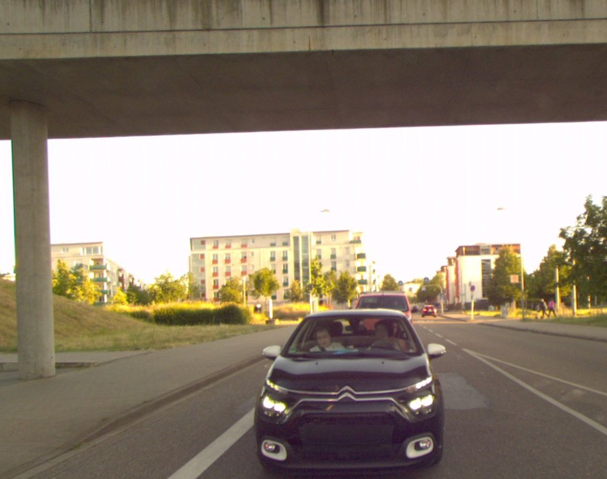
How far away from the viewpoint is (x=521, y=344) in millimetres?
16445

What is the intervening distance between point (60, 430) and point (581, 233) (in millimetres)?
26883

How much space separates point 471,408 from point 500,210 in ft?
103

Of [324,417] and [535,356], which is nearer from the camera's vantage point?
[324,417]

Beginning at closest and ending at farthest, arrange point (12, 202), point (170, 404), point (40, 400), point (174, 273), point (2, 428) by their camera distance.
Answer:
point (2, 428) < point (170, 404) < point (40, 400) < point (12, 202) < point (174, 273)

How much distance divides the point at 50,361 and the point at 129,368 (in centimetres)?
200

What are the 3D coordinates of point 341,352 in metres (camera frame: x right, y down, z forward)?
(0.56, 1.54, 6.50)

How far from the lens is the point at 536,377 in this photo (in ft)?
30.5

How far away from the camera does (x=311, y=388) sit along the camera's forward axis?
421cm

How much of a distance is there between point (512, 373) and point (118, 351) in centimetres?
1275

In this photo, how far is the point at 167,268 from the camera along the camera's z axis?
75.7m

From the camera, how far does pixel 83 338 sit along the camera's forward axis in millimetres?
21707

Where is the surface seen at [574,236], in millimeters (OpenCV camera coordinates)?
(16144, -328, 26636)

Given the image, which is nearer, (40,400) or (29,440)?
(29,440)

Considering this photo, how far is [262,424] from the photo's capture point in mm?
4038

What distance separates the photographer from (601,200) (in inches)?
1013

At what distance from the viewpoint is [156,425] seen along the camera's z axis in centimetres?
701

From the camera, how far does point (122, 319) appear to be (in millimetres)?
31599

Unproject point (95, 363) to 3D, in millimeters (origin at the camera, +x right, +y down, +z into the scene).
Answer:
(-5256, 3346, 13718)

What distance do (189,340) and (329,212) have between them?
1967cm

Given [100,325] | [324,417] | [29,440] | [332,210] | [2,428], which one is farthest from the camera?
[332,210]

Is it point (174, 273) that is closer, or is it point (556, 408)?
point (556, 408)

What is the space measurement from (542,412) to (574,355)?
7.96 m
